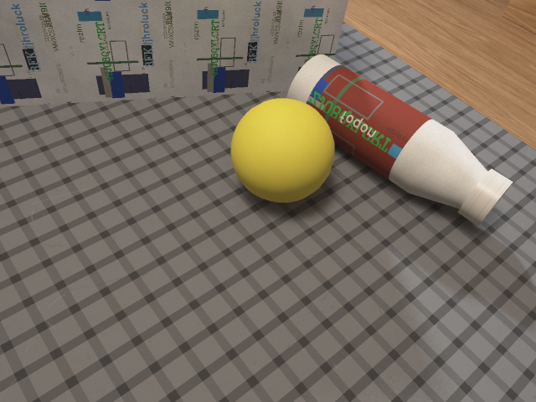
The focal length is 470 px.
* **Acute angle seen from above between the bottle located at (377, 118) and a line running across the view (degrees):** 43 degrees
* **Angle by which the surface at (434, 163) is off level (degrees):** 50 degrees
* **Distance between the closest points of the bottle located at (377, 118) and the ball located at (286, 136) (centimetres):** 1.6 cm
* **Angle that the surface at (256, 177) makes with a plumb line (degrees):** 6 degrees
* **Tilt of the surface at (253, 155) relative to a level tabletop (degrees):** 63 degrees
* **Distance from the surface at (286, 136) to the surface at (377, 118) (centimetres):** 6.8 cm
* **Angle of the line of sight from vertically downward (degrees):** 40 degrees
